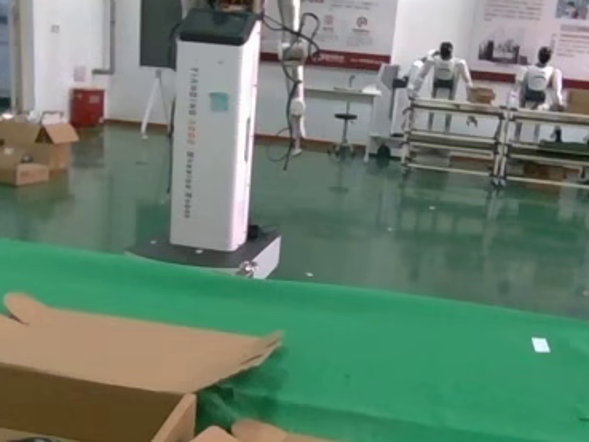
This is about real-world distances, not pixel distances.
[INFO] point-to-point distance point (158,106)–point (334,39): 1.99 m
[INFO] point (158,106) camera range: 6.82 m
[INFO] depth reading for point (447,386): 0.58 m
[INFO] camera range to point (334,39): 6.41 m
